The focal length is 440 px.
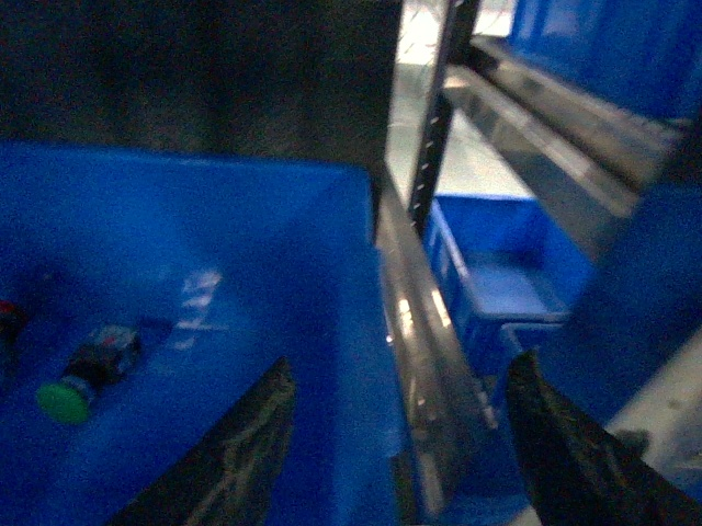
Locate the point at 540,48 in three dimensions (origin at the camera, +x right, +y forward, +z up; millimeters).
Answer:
(275, 654, 336)

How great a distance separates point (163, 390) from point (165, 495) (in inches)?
12.56

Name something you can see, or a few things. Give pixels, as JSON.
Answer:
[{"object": "metal rail", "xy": [412, 318]}]

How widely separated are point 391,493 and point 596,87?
1.803 feet

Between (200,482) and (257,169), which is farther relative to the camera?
(257,169)

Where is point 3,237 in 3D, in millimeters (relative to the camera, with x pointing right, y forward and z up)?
(-284, 349, 27)

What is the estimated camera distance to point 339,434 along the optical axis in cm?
15.1

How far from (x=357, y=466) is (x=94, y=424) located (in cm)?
26.8

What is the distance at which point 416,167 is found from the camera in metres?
0.856

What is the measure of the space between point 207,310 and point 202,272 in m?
0.042

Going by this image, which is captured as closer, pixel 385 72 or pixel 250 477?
pixel 250 477

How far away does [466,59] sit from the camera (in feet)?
2.397

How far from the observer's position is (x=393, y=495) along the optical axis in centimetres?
14.5

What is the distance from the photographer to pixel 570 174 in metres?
0.368

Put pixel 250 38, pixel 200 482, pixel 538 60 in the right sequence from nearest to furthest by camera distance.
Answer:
pixel 200 482 → pixel 250 38 → pixel 538 60

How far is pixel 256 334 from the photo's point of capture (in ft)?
1.316

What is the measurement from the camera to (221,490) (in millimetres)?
63

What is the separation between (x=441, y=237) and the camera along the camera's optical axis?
3.058 feet
